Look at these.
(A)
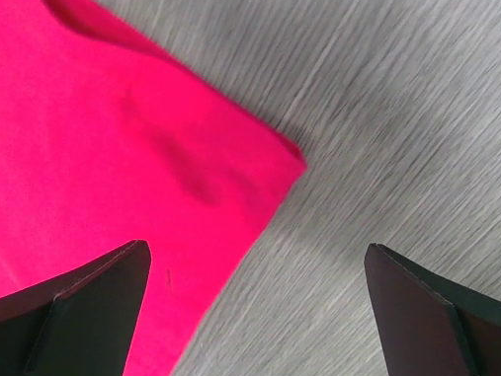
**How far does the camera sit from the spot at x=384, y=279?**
12.5 centimeters.

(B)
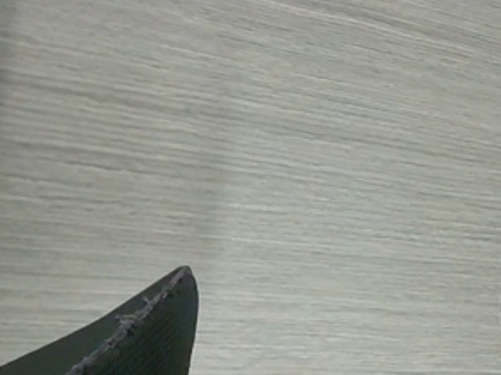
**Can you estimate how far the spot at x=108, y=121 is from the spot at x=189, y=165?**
4.1 centimeters.

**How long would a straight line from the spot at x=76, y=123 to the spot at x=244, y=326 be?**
12.3 centimeters.

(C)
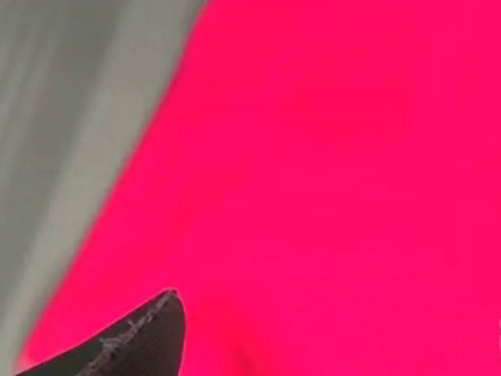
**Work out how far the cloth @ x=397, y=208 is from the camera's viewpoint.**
28.4 centimeters.

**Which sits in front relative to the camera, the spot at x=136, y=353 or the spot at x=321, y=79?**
The spot at x=136, y=353.

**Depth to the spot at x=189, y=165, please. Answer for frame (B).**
32.9 centimeters.

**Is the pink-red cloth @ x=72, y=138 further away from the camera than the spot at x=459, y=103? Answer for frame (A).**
Yes.

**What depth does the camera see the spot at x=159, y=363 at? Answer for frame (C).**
13.2 centimeters.

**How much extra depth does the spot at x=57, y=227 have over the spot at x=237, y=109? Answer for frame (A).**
6.4 centimeters.

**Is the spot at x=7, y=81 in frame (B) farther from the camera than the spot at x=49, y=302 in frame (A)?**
Yes.

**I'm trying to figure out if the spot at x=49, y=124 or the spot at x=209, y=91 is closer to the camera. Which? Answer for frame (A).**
The spot at x=209, y=91.

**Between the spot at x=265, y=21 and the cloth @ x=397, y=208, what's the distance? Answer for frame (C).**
9.4 centimeters.

